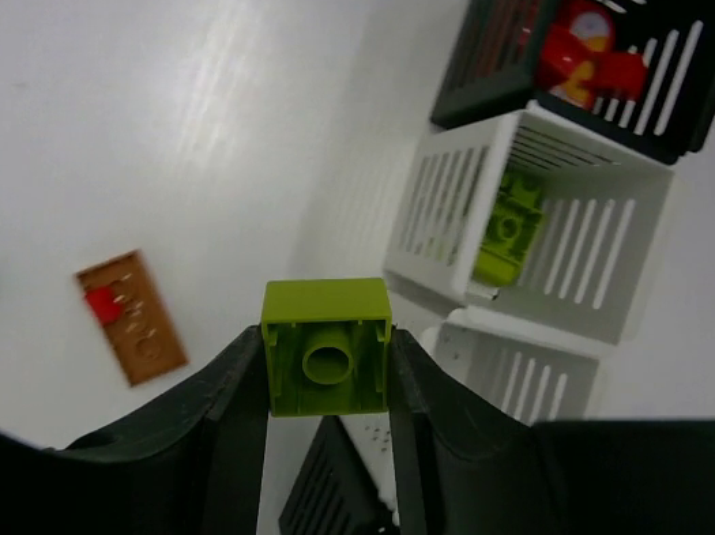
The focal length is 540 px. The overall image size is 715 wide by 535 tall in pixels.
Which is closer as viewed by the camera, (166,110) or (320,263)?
(166,110)

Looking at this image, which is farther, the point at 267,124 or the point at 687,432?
the point at 267,124

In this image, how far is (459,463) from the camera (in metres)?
0.05

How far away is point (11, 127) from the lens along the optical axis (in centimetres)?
24.9

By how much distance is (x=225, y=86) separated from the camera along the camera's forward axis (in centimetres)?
26.8

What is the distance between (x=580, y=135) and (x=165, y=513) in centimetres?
19.5

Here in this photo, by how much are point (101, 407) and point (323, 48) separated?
8.64 inches

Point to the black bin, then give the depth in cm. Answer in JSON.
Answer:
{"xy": [676, 70], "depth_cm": 23.2}

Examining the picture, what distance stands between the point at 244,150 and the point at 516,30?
141mm

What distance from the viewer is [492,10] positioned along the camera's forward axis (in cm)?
24.9

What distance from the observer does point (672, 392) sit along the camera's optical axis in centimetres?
35.1

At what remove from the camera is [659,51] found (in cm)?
24.5

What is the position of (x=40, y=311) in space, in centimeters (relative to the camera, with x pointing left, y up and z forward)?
(15.8, -2.2, 26.2)

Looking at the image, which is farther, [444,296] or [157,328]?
[157,328]

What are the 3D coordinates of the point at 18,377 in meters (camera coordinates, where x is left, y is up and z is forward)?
(0.170, -0.055, 0.263)

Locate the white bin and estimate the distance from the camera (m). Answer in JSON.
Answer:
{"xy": [594, 253], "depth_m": 0.248}

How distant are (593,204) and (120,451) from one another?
0.25 meters

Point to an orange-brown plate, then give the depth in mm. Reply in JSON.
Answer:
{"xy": [131, 317], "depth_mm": 263}

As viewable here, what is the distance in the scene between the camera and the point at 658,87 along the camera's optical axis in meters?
0.24

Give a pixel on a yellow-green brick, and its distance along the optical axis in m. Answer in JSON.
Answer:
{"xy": [327, 350], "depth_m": 0.145}

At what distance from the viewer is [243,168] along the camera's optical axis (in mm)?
275
